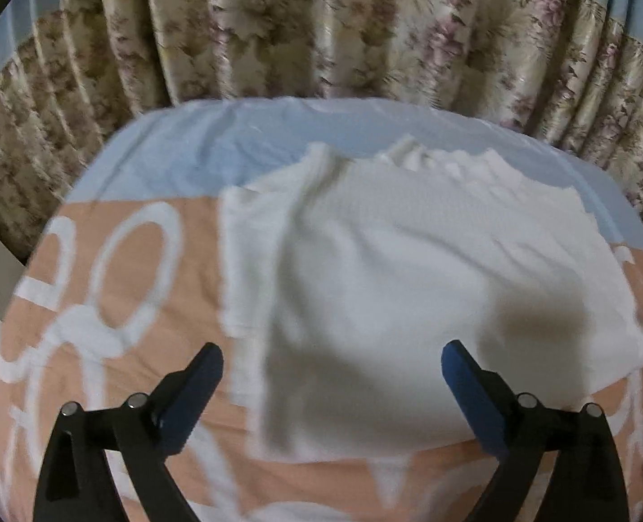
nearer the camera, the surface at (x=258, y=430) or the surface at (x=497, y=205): the surface at (x=258, y=430)
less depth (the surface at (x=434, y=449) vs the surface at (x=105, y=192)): the surface at (x=434, y=449)
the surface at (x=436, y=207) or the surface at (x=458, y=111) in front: the surface at (x=436, y=207)
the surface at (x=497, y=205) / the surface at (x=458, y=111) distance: 19 inches
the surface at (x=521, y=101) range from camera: 16 inches
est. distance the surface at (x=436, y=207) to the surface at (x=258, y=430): 9 inches
